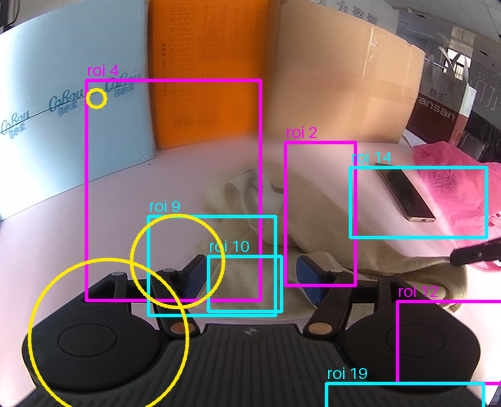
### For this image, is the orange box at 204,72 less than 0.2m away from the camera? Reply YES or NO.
NO

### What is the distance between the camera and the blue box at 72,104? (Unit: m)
The estimated depth of the blue box at 72,104 from the camera is 0.222m.

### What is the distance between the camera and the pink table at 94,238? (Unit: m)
In this image, the depth of the pink table at 94,238 is roughly 0.229m.

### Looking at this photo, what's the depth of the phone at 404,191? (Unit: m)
Relative to the camera, the phone at 404,191 sits at a depth of 0.346m.

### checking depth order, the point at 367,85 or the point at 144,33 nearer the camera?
In this photo, of the point at 367,85 and the point at 144,33, the one closer to the camera is the point at 144,33.

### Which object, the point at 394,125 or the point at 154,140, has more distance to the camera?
Looking at the point at 394,125 and the point at 154,140, the one further back is the point at 394,125.

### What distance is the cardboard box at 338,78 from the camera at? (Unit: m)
The depth of the cardboard box at 338,78 is 0.366m.

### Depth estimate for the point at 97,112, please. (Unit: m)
In camera coordinates, the point at 97,112 has a depth of 0.254m.

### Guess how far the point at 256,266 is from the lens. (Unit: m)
Measured from the camera, the point at 256,266 is 0.195m away.

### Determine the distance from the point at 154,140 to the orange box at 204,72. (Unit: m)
Between the point at 154,140 and the orange box at 204,72, the distance is 0.138m.

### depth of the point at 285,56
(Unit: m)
In this image, the depth of the point at 285,56 is roughly 0.318m.

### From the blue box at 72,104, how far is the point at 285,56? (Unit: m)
The distance separating the blue box at 72,104 and the point at 285,56 is roughly 0.327m.

